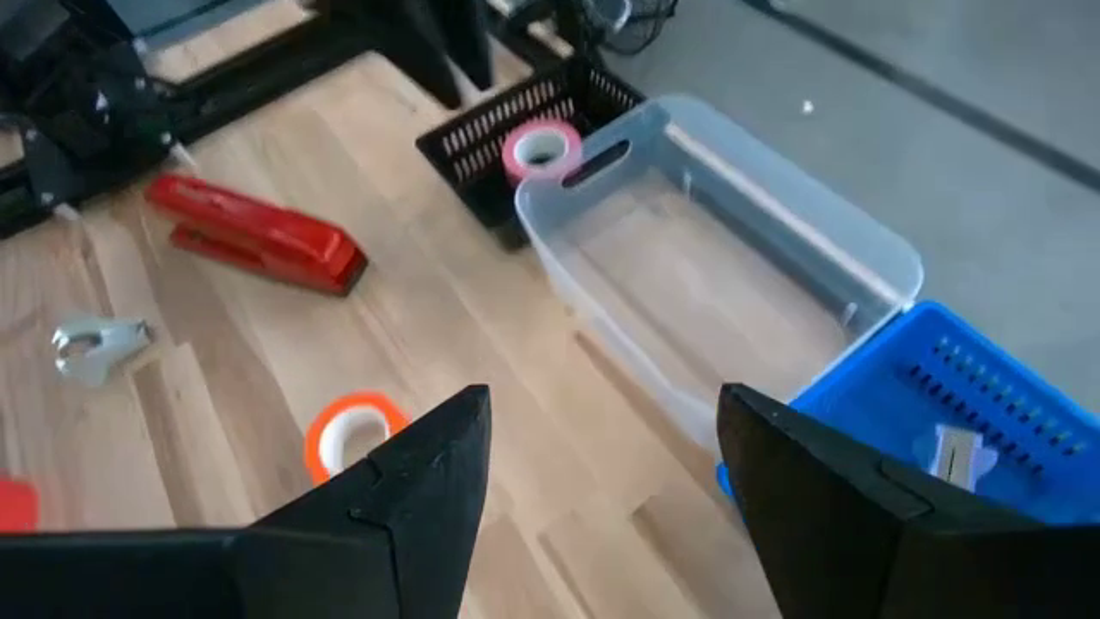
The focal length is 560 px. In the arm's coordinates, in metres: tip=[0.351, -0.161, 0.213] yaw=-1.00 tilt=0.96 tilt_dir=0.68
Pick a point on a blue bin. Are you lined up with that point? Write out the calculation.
Blue bin: pixel (930, 375)
Going straight down, the gripper lands at: (648, 577)
Error right in the image ~ 0.165 m
Error up in the image ~ 0.095 m
Image right, in the arm's axes = (cos(yaw), sin(yaw)) = (cos(-1.00), sin(-1.00)) = (0.540, -0.841)
Image up, in the arm's axes = (-sin(yaw), cos(yaw)) = (0.841, 0.540)
Move = error right * image right + error up * image up = 0.165 * (0.540, -0.841) + 0.095 * (0.841, 0.540) = (0.169, -0.087) m
Target = tip + move = (0.351, -0.161) + (0.169, -0.087) = (0.520, -0.248) m
Length of the move = sqrt(0.169**2 + (-0.087)**2) = 0.190 m
Lined up (within 0.02 m)? 0.190 >= 0.02, so no
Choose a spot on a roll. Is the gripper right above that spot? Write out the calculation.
Roll: pixel (365, 411)
Going straight down, the gripper lands at: (648, 577)
Error right in the image ~ -0.165 m
Error up in the image ~ 0.091 m
Image right, in the arm's axes = (cos(yaw), sin(yaw)) = (cos(-1.00), sin(-1.00)) = (0.540, -0.841)
Image up, in the arm's axes = (-sin(yaw), cos(yaw)) = (0.841, 0.540)
Move = error right * image right + error up * image up = -0.165 * (0.540, -0.841) + 0.091 * (0.841, 0.540) = (-0.013, 0.188) m
Target = tip + move = (0.351, -0.161) + (-0.013, 0.188) = (0.338, 0.027) m
Length of the move = sqrt((-0.013)**2 + 0.188**2) = 0.188 m
Lined up (within 0.02 m)? 0.188 >= 0.02, so no
